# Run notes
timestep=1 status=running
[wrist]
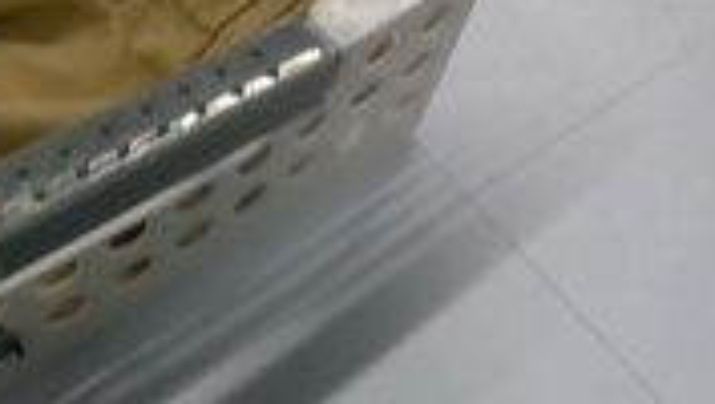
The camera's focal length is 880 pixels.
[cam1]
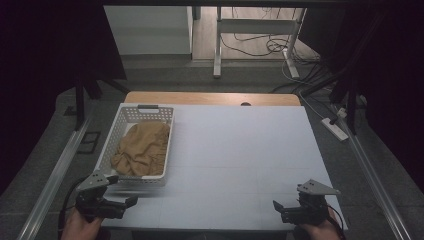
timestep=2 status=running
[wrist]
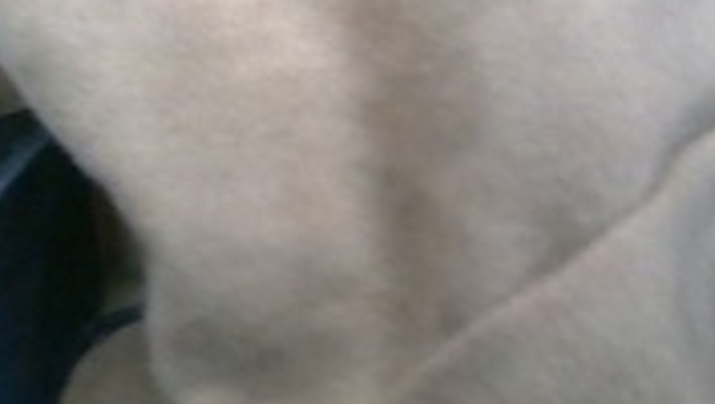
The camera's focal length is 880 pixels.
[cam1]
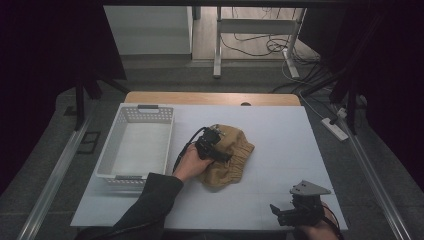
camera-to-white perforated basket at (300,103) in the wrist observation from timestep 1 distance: 13.6 cm
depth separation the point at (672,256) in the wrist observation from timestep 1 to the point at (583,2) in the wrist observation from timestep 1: 4.5 cm
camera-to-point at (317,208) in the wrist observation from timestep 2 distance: 5.6 cm
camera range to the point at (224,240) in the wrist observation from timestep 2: 5.6 cm
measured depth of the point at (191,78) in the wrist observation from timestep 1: 12.5 cm
